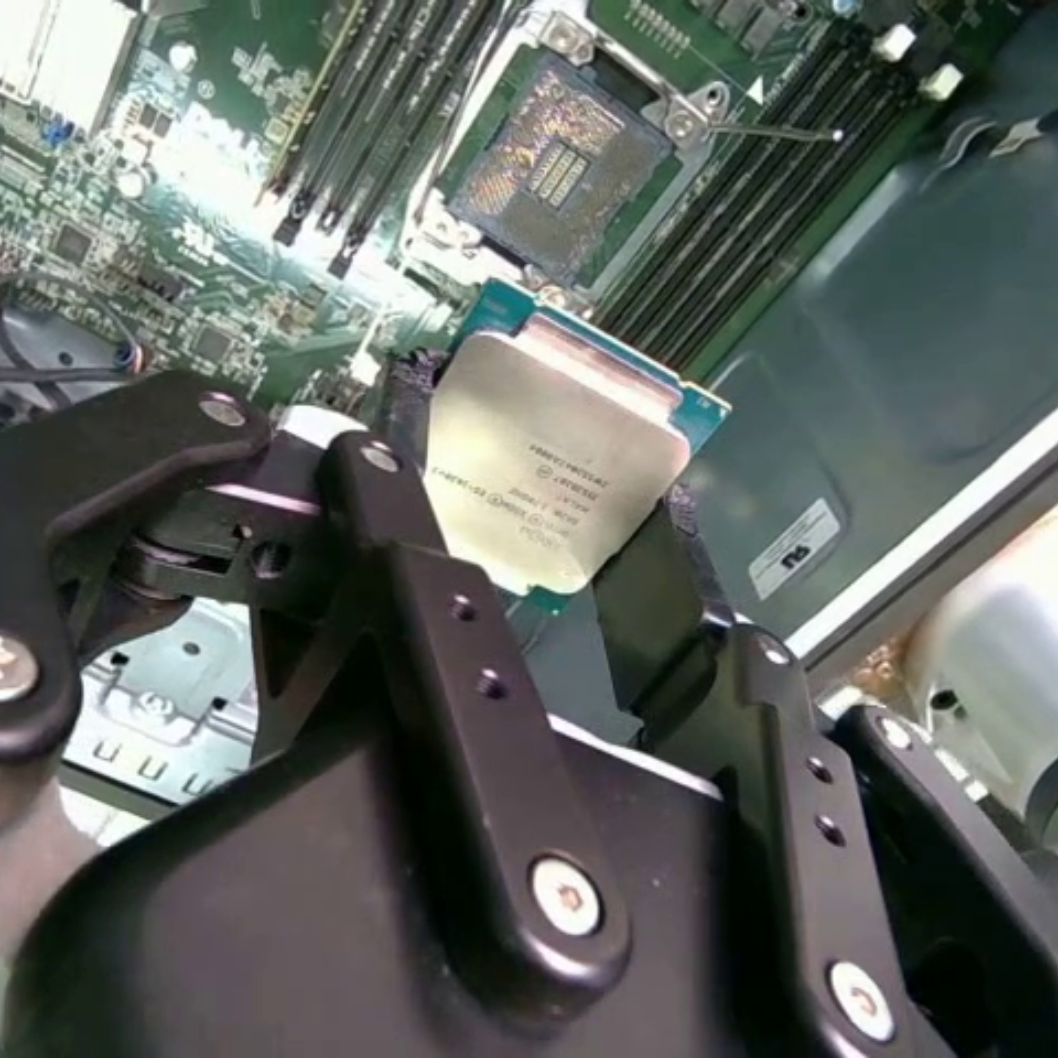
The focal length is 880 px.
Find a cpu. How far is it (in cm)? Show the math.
Pixel: (552, 452)
Edge pixels: (434, 391), (646, 513)
Apparent span = √((646 - 434)² + (513 - 391)²) = 245 px
Actual span ≈ 4.2 cm
Depth = focal length · actual span / apparent span = 880 · 4.2 / 245 = 15.1 cm
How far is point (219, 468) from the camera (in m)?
0.10
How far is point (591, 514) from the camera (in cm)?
15.3
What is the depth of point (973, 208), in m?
0.25
